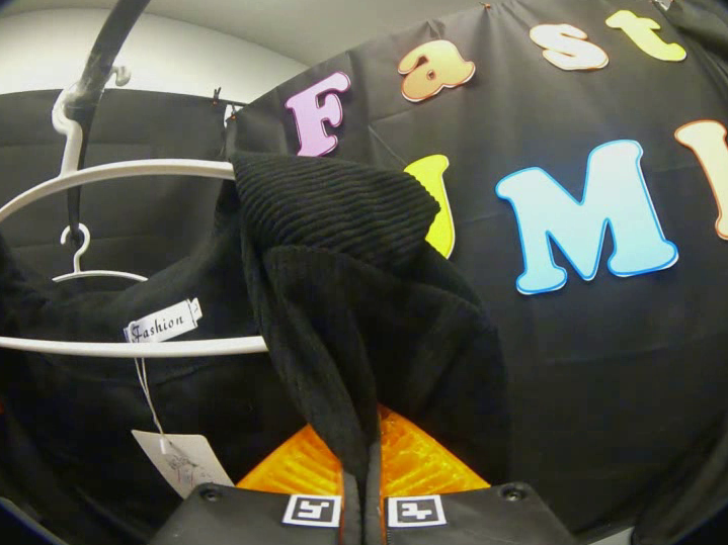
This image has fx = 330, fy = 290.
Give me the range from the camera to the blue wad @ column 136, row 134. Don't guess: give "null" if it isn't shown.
null
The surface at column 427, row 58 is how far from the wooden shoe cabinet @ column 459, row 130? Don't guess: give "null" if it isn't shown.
null
is there a white label here
True or false?
true
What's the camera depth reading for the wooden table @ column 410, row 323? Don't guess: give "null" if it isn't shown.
null
So how far is the surface at column 201, row 423 from the surface at column 188, row 104?
1463 mm
